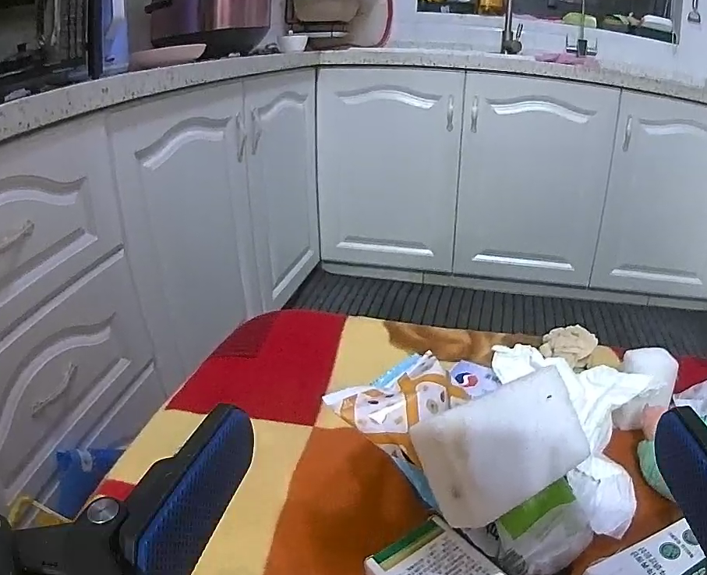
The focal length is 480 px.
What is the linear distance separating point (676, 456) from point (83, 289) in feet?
2.35

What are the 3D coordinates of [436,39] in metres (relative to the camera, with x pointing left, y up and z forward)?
(-0.291, 0.976, 1.690)

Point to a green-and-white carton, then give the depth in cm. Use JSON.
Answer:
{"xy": [648, 573], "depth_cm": 16.1}

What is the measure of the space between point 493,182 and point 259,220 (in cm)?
69.3

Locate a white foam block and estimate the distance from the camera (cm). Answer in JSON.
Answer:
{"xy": [500, 448], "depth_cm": 20.5}

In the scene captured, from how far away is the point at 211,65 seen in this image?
817 mm

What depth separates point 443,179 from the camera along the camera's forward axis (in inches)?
55.38

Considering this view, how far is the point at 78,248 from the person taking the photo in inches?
23.80

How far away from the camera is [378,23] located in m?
1.71

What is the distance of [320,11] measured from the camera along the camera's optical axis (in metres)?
1.58

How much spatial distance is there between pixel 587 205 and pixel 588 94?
34.1cm

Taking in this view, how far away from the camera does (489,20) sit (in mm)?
1588

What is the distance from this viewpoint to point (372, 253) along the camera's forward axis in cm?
159.3

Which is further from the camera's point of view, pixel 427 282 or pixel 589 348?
pixel 427 282

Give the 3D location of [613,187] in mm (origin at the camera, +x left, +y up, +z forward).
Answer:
(-763, 302, 1251)

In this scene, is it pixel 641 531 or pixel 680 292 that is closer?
pixel 641 531

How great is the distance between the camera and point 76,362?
61.5 centimetres

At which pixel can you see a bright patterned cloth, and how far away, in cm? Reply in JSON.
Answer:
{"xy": [304, 550], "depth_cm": 25.1}

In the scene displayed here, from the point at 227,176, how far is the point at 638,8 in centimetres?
175.5

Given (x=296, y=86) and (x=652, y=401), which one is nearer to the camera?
(x=652, y=401)
